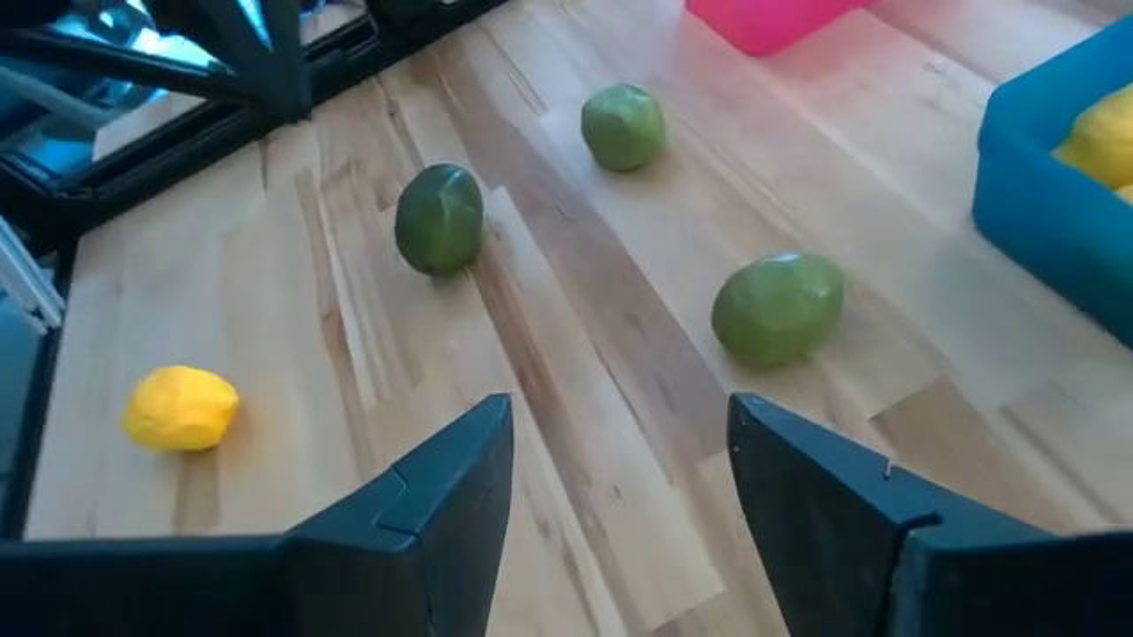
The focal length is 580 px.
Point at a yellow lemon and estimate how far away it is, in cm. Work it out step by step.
Position in the image: (183, 406)
Edges: (180, 367), (180, 450)
Size in pixels = 450 - 367 = 83 px
True size ≈ 4.7 cm
Depth = focal length * true size / size in pixels = 580 * 4.7 / 83 = 32.8 cm
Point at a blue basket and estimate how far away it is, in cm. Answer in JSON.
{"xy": [1052, 218], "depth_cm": 22.6}
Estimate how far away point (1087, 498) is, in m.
0.209
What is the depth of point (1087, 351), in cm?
23.5
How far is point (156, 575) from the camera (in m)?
0.033
